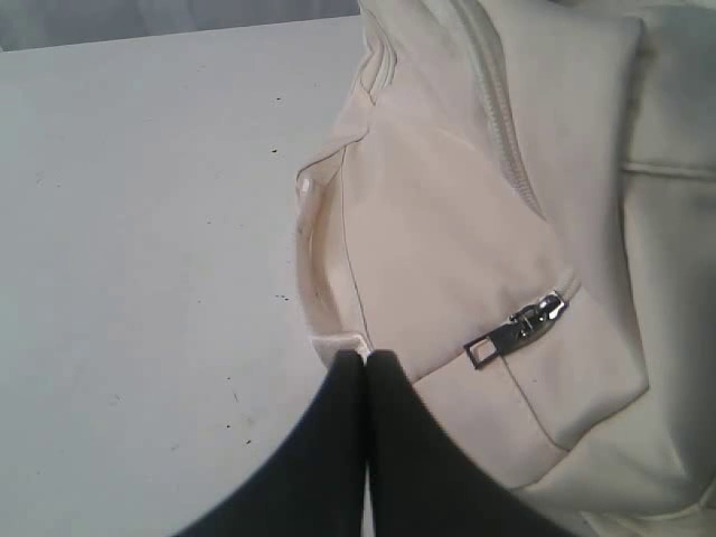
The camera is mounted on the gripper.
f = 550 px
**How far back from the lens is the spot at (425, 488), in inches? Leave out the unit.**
2.7

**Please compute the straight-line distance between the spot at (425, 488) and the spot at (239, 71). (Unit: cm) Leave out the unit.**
56.3

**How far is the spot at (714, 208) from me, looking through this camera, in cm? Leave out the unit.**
12.5

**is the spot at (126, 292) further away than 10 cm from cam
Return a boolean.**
true

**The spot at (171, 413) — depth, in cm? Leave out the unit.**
27.0

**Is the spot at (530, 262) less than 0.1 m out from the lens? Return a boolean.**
false

